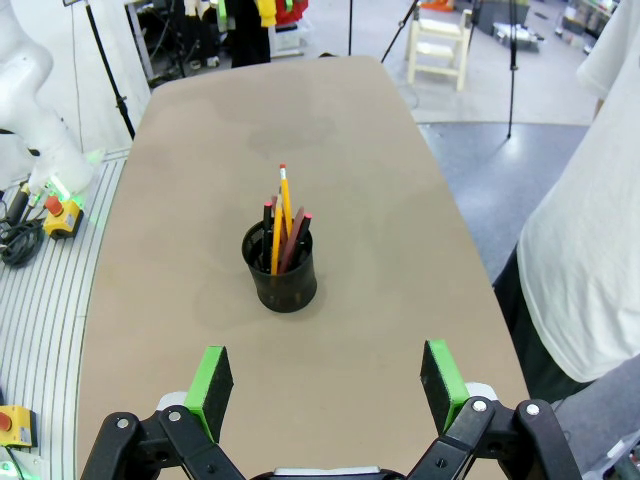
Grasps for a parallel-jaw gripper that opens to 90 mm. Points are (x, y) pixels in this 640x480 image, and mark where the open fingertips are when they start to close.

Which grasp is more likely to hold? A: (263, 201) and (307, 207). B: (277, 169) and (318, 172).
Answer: A

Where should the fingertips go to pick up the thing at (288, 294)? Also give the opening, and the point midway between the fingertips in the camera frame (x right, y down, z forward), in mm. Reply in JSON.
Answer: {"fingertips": [[268, 191], [303, 206]], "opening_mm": 50, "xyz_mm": [-41, -61, 422]}

